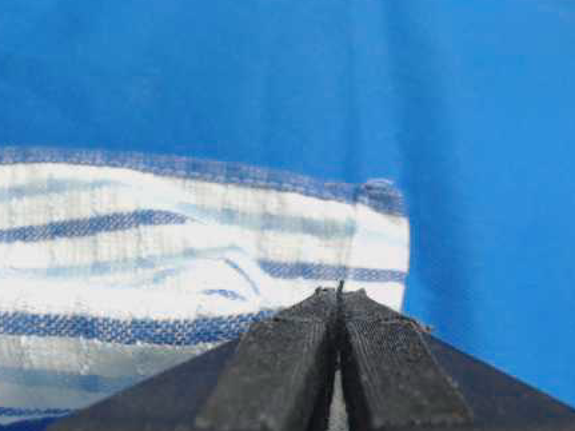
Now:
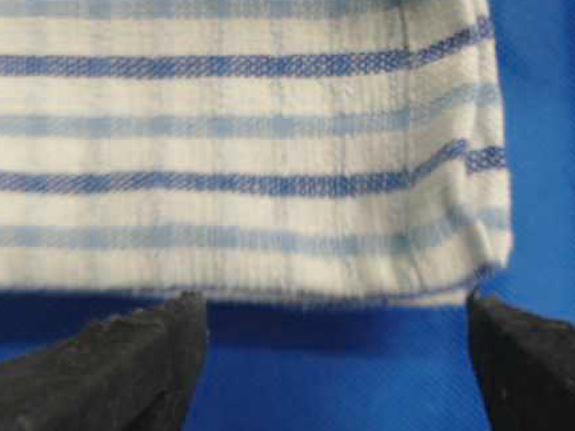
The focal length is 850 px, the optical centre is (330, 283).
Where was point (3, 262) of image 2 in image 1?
out of view
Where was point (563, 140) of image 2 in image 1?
out of view
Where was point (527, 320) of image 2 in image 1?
on the gripper
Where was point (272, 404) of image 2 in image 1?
out of view
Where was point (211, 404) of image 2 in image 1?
out of view
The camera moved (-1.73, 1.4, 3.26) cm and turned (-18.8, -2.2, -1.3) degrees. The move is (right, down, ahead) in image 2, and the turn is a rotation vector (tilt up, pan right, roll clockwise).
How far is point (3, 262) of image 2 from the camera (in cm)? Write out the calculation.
Match in image 1: out of view, so can't triangulate
Estimated depth ≈ 17.7 cm
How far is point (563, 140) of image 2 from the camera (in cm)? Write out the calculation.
Match in image 1: out of view, so can't triangulate
Estimated depth ≈ 18.9 cm
